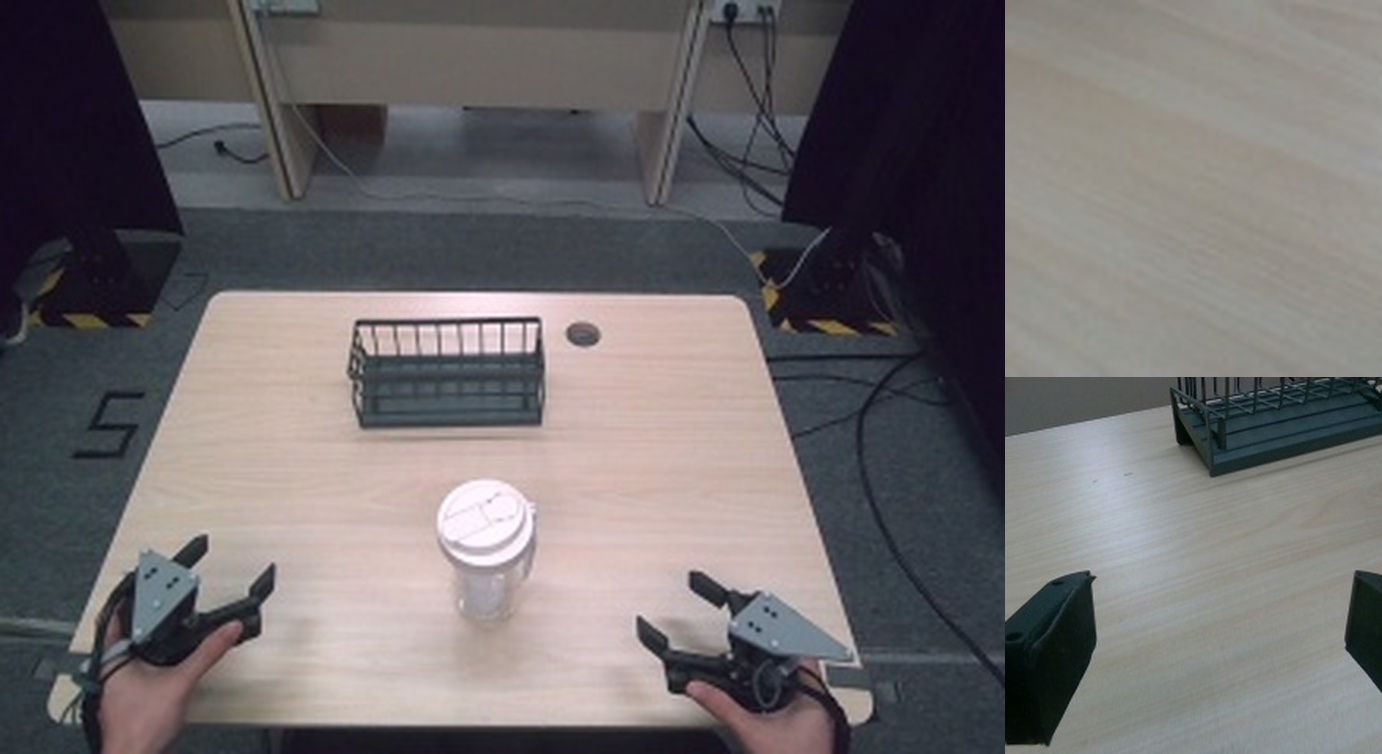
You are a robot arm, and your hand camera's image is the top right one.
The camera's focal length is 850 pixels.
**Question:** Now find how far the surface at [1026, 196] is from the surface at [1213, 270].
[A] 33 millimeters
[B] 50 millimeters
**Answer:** B

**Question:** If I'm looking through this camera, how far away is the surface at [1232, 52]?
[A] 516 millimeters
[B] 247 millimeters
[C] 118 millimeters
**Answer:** B

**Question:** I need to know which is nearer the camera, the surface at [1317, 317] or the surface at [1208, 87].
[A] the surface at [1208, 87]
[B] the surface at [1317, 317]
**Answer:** B

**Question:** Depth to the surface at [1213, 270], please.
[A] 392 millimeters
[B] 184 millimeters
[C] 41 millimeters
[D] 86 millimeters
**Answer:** B

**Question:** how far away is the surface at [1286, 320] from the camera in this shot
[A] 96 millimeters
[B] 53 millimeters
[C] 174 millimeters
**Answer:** C

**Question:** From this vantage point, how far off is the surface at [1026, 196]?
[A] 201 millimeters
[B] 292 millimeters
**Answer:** A

